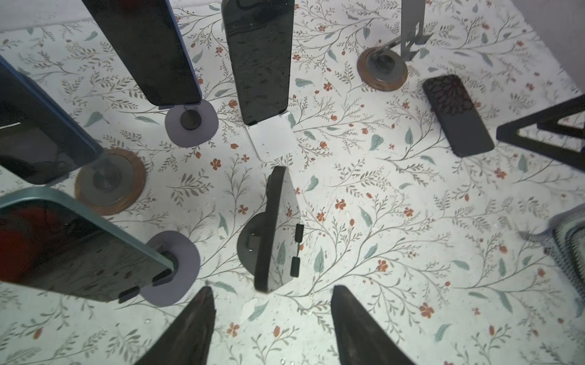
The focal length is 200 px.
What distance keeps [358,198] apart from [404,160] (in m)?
0.105

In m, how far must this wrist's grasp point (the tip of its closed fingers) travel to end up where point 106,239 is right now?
0.129

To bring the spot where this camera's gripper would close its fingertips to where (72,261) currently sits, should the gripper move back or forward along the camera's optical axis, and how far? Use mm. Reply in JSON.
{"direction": "forward", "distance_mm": 53}

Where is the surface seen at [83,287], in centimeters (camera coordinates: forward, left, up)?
(17.4, 16.3, -8.6)

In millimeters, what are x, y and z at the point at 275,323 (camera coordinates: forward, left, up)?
(259, 0, -169)

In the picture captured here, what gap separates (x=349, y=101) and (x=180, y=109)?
0.289 metres

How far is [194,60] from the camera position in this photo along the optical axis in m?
0.370

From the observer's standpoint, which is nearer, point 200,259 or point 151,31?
point 151,31

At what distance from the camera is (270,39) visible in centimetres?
21.3

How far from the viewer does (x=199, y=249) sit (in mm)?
279

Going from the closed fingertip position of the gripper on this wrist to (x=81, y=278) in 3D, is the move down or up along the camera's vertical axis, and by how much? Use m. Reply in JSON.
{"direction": "down", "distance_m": 0.023}

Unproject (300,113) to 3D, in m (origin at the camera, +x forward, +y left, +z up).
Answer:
(0.349, -0.043, 0.107)

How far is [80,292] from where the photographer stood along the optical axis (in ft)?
0.586

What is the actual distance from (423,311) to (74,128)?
1.521ft

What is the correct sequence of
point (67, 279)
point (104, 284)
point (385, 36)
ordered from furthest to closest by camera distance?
1. point (385, 36)
2. point (104, 284)
3. point (67, 279)

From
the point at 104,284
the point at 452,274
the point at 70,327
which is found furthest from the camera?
the point at 452,274

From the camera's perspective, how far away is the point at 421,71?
391 mm

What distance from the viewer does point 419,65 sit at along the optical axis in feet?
1.295

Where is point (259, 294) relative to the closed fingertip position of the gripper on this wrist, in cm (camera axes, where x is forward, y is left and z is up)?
(17.3, 2.0, -8.8)

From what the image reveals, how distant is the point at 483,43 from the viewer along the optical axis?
1.379 ft

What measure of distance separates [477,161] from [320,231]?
0.295m

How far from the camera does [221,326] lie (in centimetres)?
7.8

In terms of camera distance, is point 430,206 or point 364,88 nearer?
point 430,206

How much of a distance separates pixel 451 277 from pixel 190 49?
543 millimetres

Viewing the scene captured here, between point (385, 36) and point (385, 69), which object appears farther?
point (385, 36)

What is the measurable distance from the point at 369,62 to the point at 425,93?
0.114 m

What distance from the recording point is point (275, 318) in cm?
26.0
